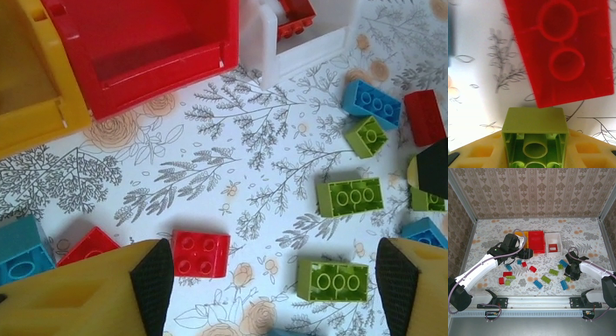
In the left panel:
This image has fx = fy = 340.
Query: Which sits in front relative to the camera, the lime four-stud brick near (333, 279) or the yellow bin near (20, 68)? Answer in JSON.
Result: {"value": "yellow bin"}
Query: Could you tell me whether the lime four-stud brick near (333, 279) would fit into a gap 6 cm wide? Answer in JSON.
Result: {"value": true}
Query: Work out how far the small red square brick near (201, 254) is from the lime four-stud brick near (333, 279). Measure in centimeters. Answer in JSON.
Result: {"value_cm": 12.1}
